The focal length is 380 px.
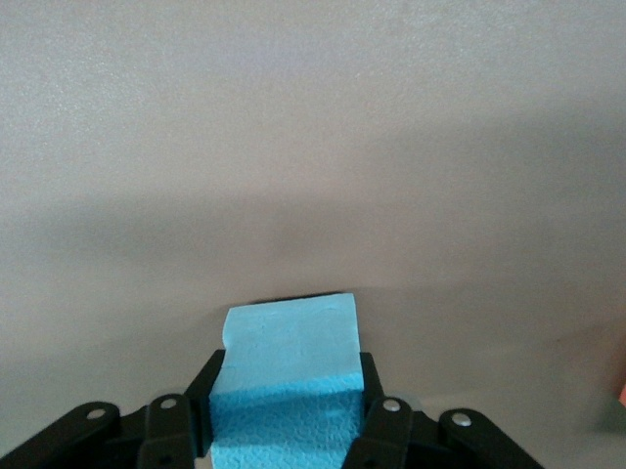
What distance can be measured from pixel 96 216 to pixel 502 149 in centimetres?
18.1

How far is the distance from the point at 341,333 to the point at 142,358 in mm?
113

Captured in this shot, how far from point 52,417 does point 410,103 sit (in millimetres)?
244

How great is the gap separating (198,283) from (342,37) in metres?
0.12

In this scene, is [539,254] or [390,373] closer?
[539,254]

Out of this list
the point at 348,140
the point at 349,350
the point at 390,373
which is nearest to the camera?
the point at 349,350

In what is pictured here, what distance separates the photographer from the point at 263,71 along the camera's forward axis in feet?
0.49

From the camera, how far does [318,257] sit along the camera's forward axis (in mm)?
176

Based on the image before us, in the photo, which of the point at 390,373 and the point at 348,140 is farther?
the point at 390,373

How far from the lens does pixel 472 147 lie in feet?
0.52

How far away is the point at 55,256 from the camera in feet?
0.58

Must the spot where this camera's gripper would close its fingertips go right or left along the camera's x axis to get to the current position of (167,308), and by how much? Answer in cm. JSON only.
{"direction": "left", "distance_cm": 6.2}

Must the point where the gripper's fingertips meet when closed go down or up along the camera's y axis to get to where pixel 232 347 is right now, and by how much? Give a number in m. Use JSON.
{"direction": "up", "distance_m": 0.020}

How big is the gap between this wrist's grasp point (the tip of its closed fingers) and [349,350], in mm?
42

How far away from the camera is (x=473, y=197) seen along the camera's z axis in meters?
0.17

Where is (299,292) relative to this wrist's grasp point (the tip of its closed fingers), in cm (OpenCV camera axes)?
(0.3, -3.6, 1.7)

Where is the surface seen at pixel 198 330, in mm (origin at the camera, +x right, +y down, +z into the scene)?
(-59, 46, 189)

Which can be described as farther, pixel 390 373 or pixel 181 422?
pixel 390 373

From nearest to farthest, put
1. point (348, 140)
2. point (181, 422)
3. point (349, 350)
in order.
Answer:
point (181, 422), point (349, 350), point (348, 140)

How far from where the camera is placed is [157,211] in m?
0.17

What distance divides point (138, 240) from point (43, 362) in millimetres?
91

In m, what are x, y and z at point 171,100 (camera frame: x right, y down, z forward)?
(-0.059, -0.057, 0.155)

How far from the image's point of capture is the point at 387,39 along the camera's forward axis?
14.6cm

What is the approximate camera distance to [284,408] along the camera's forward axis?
0.12 m

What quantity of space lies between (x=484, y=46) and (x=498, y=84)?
1.6 centimetres

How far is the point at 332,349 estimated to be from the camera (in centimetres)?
13.8

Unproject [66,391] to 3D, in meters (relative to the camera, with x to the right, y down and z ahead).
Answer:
(-0.134, 0.082, 0.201)
